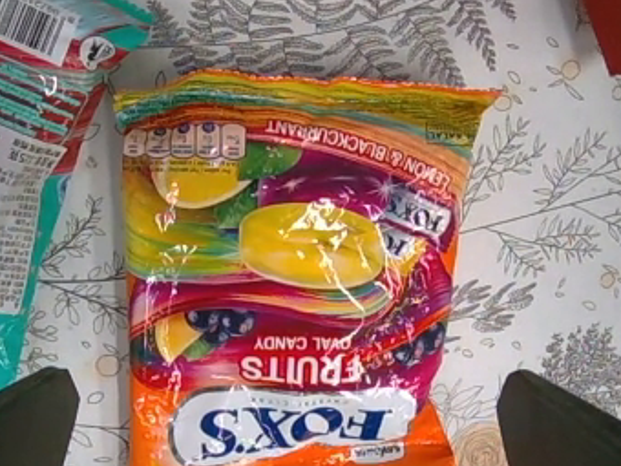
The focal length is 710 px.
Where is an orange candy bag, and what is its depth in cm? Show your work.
Location: (291, 203)
Edges: (131, 308), (450, 298)
Size in the image = sqrt((450 - 131)^2 + (308 - 298)^2) = 319 px
Actual size ≈ 11.9 cm
Distance = focal length * actual size / size in the image = 710 * 11.9 / 319 = 26.5 cm
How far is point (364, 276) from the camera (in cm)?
25.8
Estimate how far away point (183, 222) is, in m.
0.243
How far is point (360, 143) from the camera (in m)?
0.248
